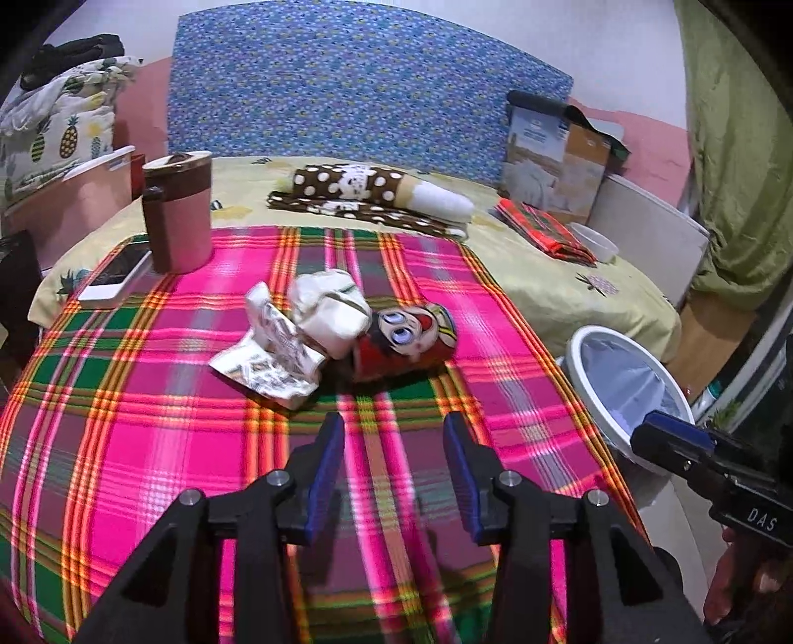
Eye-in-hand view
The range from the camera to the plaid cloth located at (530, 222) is eighty-seven centimetres.
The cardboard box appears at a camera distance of ninety-four centimetres.
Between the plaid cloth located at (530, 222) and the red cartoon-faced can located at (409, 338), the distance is eighty-seven centimetres.
